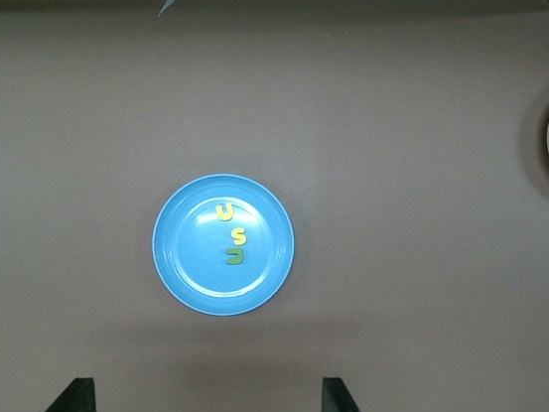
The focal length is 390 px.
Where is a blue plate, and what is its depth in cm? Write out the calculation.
Pixel: (223, 230)
Opposite edges: (222, 174), (222, 315)
Span in pixels = 315 − 174 = 141 px
Physical span ≈ 19.8 cm
Distance = focal length × physical span / span in pixels = 390 × 19.8 / 141 = 54.8 cm
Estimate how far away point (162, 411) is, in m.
0.566
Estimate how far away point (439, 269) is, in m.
0.550
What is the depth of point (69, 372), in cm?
57.1
